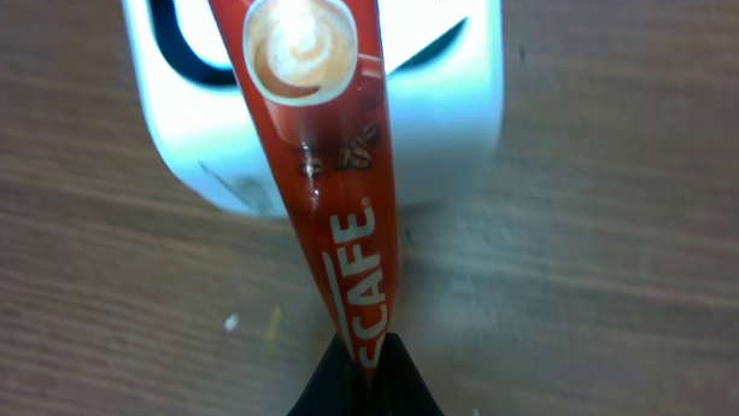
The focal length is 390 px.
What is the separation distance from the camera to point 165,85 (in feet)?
0.295

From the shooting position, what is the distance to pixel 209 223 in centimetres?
15.2

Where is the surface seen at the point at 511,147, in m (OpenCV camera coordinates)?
(0.054, -0.023, 0.148)

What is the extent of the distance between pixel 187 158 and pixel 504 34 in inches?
5.01

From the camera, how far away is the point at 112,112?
0.161 m

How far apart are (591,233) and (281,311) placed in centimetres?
11.7

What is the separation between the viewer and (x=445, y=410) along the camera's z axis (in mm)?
137

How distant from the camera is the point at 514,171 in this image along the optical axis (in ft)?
0.480

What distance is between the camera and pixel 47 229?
0.156 m

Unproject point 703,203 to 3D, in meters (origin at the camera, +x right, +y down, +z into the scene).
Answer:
(0.122, -0.002, 0.140)

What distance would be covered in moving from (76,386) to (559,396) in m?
0.177

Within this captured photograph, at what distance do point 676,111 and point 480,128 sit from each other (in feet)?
0.336

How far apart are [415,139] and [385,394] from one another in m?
0.057

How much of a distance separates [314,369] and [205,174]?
8.1 centimetres

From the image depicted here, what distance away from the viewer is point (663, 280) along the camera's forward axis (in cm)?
13.7

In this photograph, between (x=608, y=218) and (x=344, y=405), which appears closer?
(x=344, y=405)

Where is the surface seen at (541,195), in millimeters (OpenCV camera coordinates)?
(64, -4, 144)

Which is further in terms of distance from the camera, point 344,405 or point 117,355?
point 117,355

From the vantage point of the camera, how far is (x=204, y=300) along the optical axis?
0.485 ft

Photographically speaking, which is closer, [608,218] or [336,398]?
[336,398]

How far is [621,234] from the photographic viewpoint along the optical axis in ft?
0.461
